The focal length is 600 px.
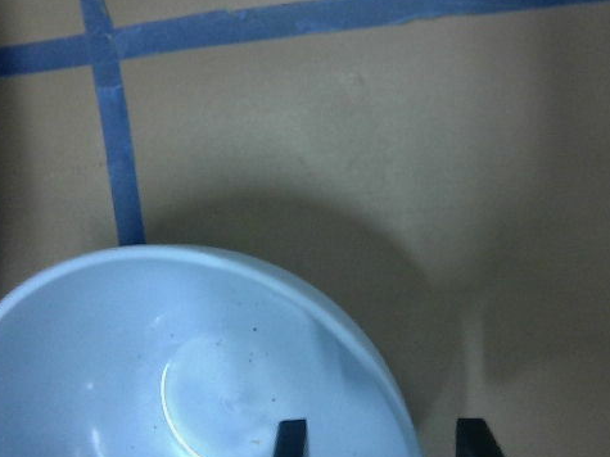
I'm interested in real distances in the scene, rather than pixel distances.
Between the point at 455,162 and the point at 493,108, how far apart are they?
0.02m

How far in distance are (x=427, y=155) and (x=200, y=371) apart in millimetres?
104

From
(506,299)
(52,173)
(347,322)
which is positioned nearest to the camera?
(347,322)

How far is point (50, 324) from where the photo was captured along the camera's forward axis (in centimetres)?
17.5

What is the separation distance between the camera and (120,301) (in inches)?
7.22

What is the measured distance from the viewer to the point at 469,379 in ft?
0.64

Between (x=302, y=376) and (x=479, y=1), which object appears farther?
(x=302, y=376)

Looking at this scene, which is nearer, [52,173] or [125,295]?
[125,295]

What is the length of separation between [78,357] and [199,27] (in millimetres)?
110

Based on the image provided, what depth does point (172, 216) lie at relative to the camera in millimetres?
206

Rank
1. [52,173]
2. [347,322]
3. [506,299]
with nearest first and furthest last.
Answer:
[347,322] → [506,299] → [52,173]

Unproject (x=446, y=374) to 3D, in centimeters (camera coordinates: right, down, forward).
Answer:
(4.7, 4.9, 19.7)

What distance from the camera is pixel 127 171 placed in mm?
206

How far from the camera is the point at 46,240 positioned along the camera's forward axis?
0.22 metres

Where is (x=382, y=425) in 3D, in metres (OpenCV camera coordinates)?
(0.023, 0.058, 0.175)

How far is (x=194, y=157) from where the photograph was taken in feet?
0.66

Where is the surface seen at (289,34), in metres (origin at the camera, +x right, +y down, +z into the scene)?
(-0.005, -0.060, 0.186)

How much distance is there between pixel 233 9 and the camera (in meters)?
0.19

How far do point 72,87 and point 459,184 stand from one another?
13.1cm

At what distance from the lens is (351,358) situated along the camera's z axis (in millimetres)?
178

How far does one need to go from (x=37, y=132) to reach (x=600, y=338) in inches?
7.82

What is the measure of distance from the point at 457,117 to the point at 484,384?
0.09 m
